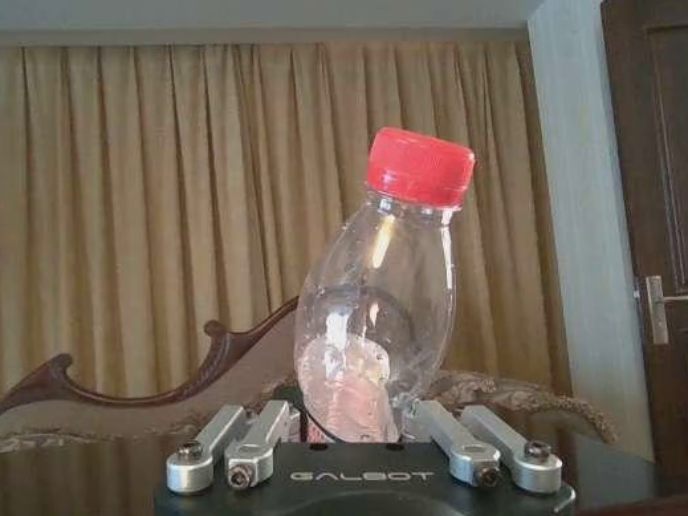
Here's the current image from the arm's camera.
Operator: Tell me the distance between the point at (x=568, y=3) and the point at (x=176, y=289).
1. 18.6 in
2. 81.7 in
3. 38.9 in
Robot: 2. 81.7 in
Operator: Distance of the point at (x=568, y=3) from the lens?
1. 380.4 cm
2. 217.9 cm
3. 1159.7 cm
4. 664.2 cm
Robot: 2. 217.9 cm
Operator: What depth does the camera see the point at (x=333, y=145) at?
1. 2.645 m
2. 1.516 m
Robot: 1. 2.645 m
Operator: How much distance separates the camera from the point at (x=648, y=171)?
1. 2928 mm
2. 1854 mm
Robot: 2. 1854 mm
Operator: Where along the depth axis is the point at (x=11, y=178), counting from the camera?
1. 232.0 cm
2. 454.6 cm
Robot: 1. 232.0 cm
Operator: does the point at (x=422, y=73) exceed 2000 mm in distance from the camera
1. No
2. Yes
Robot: 2. Yes
